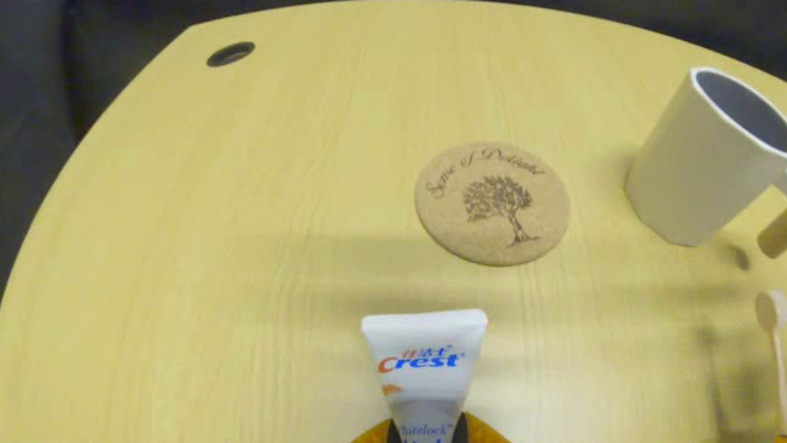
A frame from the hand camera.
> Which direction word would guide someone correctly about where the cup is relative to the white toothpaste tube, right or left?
right
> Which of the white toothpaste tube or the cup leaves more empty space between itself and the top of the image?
the white toothpaste tube
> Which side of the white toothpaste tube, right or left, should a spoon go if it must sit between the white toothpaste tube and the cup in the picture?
right
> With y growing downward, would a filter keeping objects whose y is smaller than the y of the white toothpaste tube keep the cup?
yes
